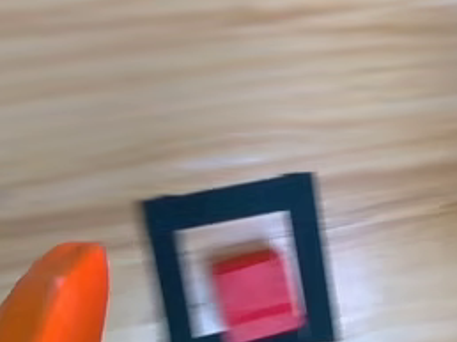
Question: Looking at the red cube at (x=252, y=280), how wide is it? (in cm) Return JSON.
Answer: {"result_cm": 4.2}

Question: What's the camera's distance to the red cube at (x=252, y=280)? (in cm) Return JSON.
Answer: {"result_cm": 38.2}

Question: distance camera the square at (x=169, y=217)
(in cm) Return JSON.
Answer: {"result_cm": 39.3}

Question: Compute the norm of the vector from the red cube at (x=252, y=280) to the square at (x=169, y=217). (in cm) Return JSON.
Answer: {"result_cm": 6.0}

